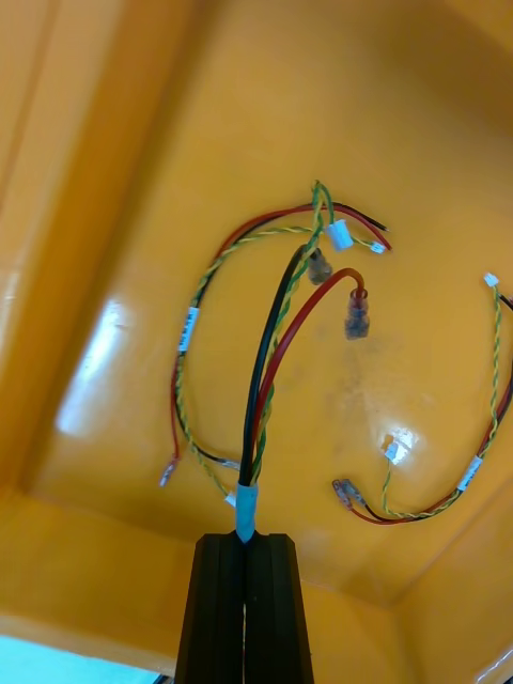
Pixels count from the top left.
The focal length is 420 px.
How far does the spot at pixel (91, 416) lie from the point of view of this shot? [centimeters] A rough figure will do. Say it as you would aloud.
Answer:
twenty-three centimetres
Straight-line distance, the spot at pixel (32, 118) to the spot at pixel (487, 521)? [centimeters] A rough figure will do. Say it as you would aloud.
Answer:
thirty-one centimetres
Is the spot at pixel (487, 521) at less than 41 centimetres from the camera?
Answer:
yes
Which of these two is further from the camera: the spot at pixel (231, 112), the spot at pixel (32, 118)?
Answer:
the spot at pixel (231, 112)
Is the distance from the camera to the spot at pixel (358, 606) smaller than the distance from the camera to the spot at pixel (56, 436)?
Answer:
no
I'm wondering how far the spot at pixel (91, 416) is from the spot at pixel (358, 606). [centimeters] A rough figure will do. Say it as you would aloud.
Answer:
twenty-three centimetres
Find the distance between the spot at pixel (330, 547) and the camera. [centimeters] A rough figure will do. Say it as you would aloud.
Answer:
twenty-seven centimetres
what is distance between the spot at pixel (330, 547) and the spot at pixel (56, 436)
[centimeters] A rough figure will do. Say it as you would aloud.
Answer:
eighteen centimetres
